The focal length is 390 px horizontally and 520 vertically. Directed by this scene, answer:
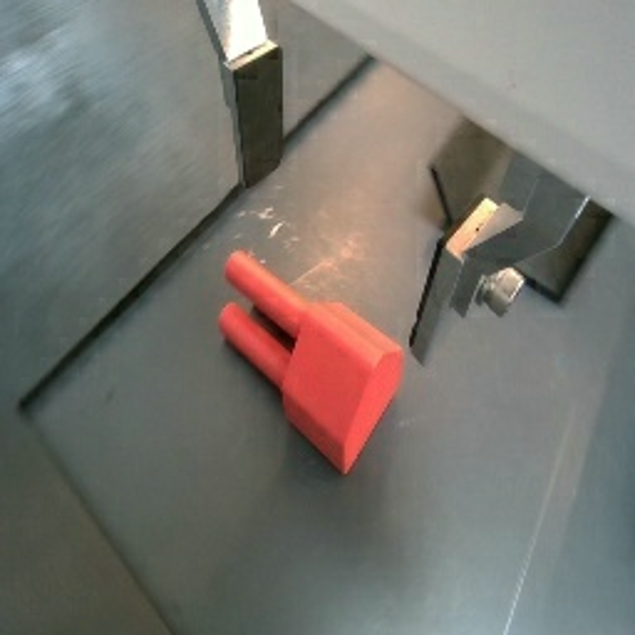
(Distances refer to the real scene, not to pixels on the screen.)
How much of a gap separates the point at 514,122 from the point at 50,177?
0.25 meters

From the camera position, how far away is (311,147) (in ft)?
1.08

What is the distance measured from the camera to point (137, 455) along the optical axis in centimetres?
21.2

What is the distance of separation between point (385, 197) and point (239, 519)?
0.672 ft

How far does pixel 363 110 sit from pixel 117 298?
24.2 centimetres

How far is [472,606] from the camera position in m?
0.18

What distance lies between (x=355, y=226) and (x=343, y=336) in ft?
0.40

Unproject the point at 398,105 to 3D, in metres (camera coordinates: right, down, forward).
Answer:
(0.081, -0.148, 0.356)

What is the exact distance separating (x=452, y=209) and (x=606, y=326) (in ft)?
0.37

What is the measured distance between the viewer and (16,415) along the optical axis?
211 mm

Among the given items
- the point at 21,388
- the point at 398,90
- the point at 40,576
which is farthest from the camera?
the point at 398,90

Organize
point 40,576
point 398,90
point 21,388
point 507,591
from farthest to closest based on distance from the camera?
point 398,90
point 21,388
point 507,591
point 40,576

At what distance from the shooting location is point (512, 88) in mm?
62

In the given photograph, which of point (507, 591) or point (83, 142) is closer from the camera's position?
point (507, 591)

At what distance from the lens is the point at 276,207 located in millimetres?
298

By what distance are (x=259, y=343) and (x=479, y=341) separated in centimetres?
13.7

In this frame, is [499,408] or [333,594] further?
[499,408]

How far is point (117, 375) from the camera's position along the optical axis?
9.20 inches

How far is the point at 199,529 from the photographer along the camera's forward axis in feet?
0.64

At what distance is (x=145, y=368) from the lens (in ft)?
0.77

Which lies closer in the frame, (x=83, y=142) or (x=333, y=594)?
(x=333, y=594)

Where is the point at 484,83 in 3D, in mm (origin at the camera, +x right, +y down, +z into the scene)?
(29, -30, 65)

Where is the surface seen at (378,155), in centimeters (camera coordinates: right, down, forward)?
(5.7, -10.4, 32.5)
